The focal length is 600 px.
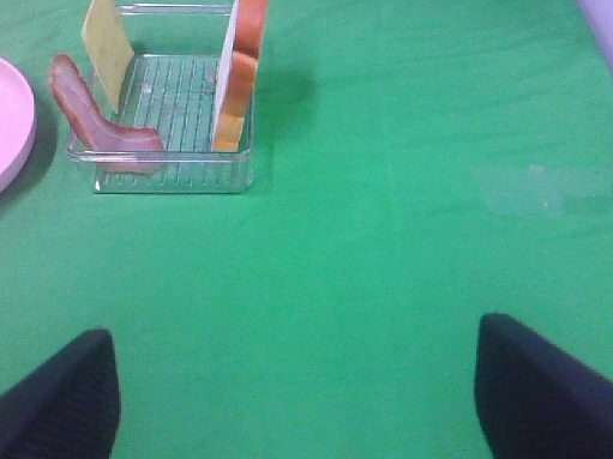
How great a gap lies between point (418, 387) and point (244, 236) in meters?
0.16

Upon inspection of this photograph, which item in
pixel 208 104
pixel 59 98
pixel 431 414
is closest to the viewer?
pixel 431 414

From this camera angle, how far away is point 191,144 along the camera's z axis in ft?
1.61

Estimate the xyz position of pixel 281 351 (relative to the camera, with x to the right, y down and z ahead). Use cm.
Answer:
(-1.6, 7.7, 38.1)

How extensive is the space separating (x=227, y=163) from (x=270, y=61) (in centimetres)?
15.7

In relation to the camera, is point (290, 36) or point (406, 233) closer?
point (406, 233)

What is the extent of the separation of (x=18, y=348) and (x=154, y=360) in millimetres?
86

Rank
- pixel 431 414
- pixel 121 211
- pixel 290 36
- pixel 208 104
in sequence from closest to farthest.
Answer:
pixel 431 414, pixel 121 211, pixel 208 104, pixel 290 36

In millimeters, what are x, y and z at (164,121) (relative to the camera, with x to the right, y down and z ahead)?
(-121, -92, 505)

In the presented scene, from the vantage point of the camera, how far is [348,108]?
0.52 meters

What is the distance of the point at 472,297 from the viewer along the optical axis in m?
0.41

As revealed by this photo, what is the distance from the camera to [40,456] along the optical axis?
0.308 ft

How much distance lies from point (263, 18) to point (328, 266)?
17.6cm

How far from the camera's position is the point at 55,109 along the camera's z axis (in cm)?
50.9

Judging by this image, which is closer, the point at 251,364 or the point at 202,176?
the point at 251,364

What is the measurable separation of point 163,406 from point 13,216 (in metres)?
0.19

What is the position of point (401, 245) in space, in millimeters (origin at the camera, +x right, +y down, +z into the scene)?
(68, 11, 436)

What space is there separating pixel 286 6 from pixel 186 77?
146 mm

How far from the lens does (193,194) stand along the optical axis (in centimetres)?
45.7

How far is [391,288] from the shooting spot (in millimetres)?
413

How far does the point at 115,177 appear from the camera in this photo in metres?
0.46

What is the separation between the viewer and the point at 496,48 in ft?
1.92

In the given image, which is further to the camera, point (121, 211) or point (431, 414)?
point (121, 211)
